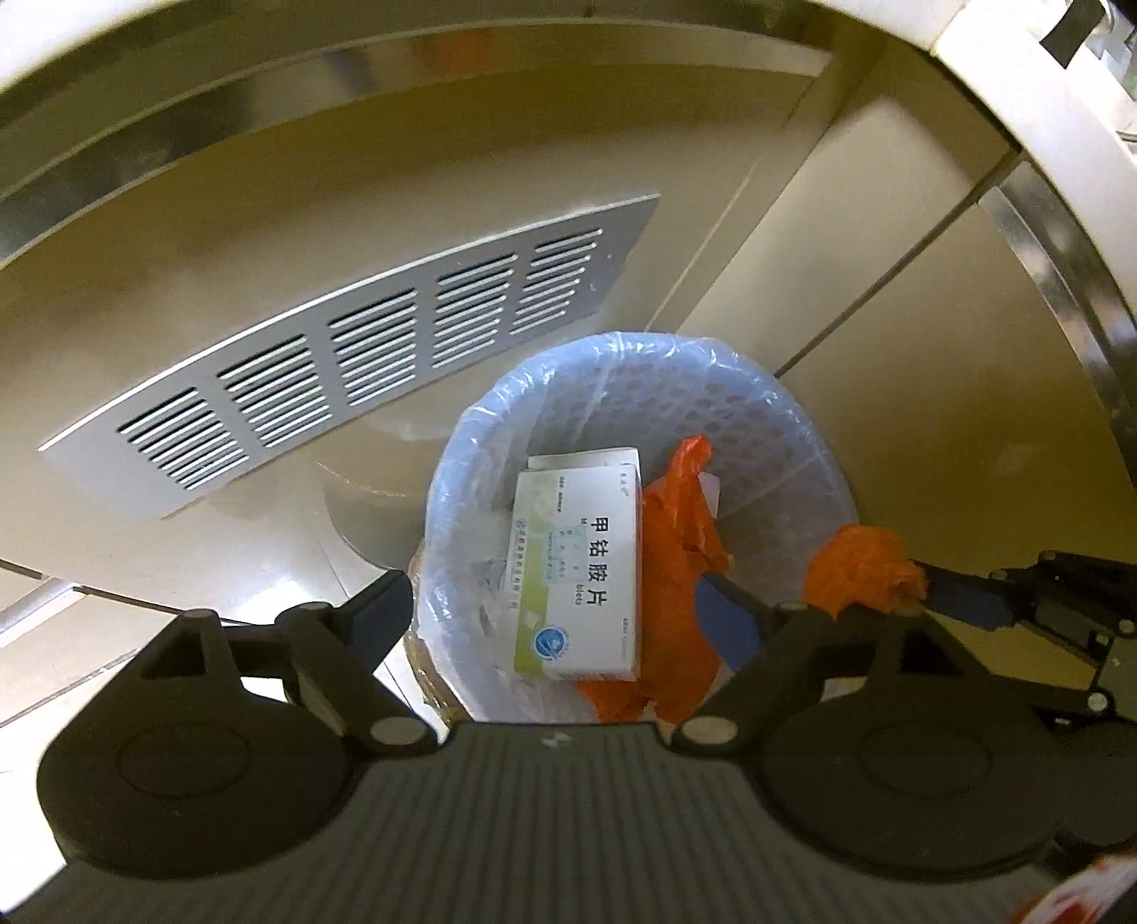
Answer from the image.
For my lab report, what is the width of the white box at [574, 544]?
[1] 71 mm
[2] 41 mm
[1]
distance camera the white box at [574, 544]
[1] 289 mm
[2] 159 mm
[1]
